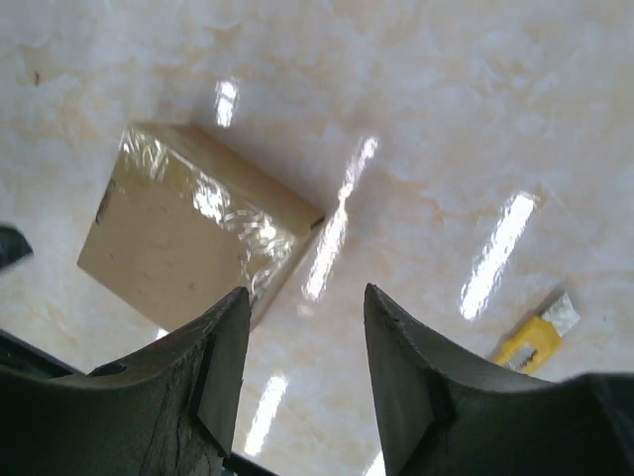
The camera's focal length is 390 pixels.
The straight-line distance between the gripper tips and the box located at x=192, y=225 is 97 mm.
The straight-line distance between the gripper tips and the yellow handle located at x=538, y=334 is 168 mm.
